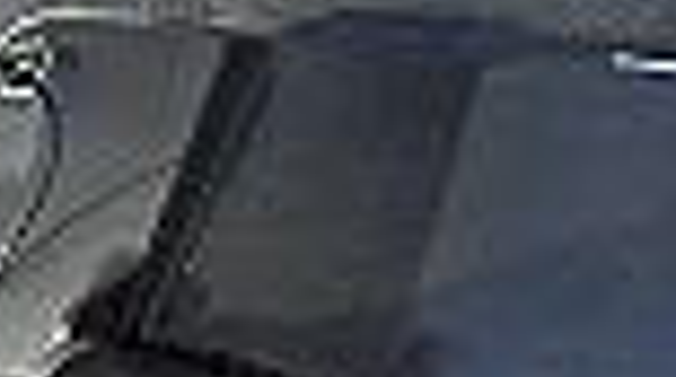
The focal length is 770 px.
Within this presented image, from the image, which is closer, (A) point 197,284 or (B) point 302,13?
(A) point 197,284

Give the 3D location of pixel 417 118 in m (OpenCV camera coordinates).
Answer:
(0.056, -0.050, 0.544)

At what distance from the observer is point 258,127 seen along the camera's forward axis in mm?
580

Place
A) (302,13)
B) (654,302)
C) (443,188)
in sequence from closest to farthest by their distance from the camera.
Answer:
(654,302)
(443,188)
(302,13)

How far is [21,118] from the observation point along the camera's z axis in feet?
1.994

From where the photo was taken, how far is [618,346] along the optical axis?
0.417 meters

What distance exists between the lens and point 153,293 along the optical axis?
533 millimetres

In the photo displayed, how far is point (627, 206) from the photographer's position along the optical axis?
0.437 meters

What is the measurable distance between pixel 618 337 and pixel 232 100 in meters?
0.315

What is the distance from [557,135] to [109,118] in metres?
0.329

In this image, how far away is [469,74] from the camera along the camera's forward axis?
0.544m

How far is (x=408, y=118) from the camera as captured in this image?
1.792 ft

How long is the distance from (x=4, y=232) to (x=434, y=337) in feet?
1.115

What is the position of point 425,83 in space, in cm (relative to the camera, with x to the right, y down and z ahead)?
(6.3, -7.7, 55.4)

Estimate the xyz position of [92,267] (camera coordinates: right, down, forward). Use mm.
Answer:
(-174, 56, 537)

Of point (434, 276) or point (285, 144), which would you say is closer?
point (434, 276)

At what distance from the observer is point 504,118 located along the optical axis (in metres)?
0.478

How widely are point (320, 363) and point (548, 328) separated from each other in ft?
0.467

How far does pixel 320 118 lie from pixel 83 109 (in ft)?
0.621

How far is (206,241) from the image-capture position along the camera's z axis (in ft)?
1.805

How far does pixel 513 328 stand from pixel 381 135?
172mm

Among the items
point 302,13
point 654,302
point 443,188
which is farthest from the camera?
point 302,13
